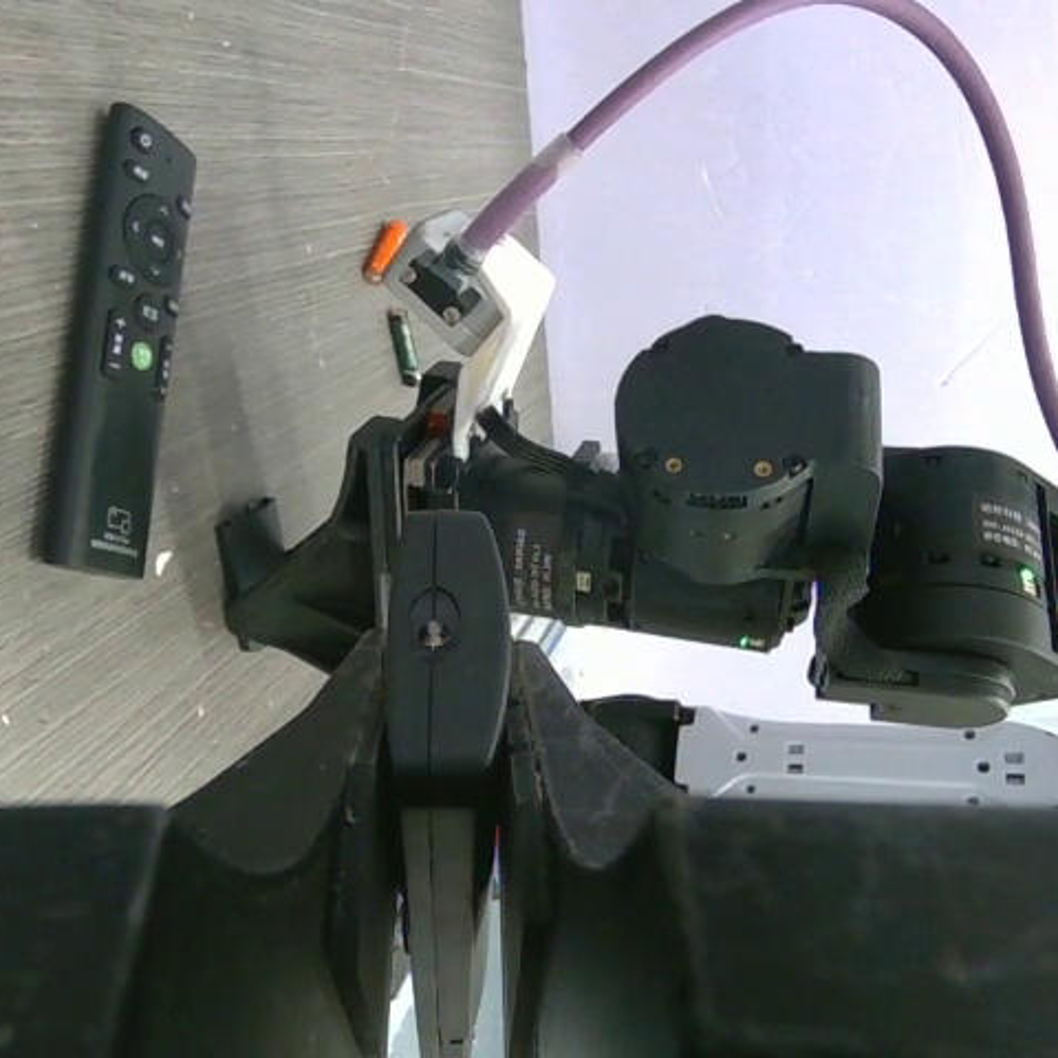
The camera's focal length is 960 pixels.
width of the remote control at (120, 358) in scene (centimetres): 3
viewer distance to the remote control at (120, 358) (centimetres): 30
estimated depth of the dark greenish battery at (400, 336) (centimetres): 52
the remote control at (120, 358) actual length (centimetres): 15
